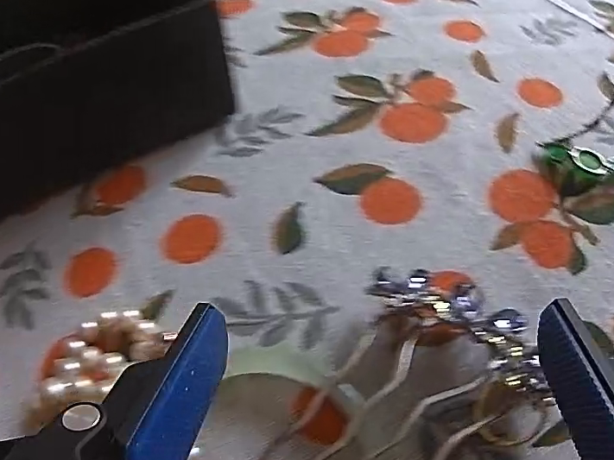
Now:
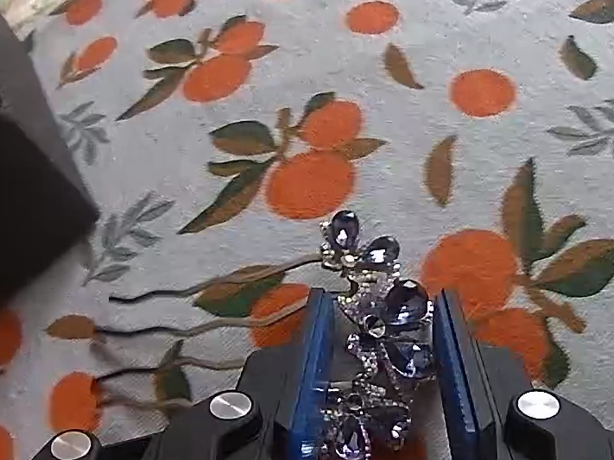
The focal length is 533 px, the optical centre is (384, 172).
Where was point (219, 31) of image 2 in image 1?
[343, 14]
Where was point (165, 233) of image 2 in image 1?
[294, 133]
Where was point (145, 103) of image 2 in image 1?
[280, 48]
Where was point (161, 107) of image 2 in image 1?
[293, 53]
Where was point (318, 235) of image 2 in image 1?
[416, 152]
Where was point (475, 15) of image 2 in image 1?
[539, 45]
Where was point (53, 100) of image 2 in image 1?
hidden
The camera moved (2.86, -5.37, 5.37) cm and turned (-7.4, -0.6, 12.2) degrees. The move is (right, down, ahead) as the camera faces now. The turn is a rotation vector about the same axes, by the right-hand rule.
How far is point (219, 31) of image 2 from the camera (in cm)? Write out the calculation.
In image 1: (343, 14)
Lens distortion: too large to triangulate
Depth ≈ 20.7 cm
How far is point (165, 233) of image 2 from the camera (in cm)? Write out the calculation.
In image 1: (294, 133)
Lens distortion: too large to triangulate
Depth ≈ 15.4 cm
